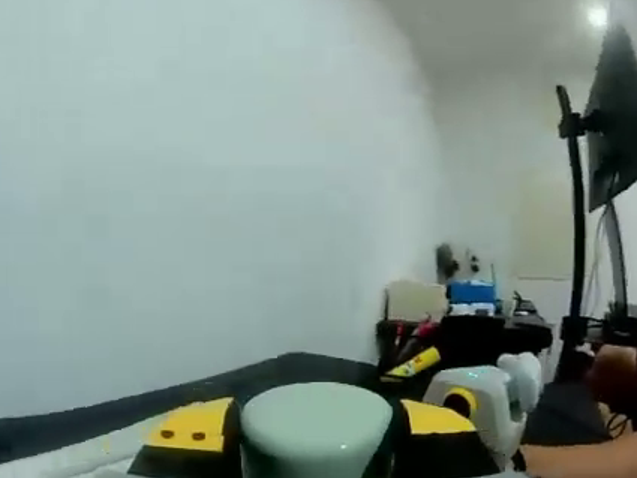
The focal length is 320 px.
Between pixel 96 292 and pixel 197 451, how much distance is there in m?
0.416

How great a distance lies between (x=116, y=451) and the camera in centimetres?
17.1

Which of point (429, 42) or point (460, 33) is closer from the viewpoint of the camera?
point (460, 33)

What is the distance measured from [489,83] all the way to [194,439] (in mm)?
2600

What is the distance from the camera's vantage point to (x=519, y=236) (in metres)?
1.858

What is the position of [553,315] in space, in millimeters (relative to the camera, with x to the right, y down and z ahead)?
(1632, 489, 1713)

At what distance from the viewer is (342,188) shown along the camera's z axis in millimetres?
958

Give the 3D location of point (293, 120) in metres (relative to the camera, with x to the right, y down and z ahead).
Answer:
(-0.062, -0.300, 0.767)

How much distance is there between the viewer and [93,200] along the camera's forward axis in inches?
14.67

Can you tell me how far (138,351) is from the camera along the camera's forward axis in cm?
42.1

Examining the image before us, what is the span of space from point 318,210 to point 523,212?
1721 millimetres

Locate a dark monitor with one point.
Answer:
[619,113]

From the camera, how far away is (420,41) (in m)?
1.797

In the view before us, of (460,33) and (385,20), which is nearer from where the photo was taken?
(385,20)

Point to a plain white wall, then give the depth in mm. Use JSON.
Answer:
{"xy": [122, 158], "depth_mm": 410}

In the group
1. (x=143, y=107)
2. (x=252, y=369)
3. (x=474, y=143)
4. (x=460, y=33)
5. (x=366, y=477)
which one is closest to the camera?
(x=366, y=477)

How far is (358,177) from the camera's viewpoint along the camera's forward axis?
41.44 inches

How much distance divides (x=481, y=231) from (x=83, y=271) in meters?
2.195

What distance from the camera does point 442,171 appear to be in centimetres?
214.5

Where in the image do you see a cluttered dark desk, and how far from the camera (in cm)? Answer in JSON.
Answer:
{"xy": [481, 337], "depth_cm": 46.9}
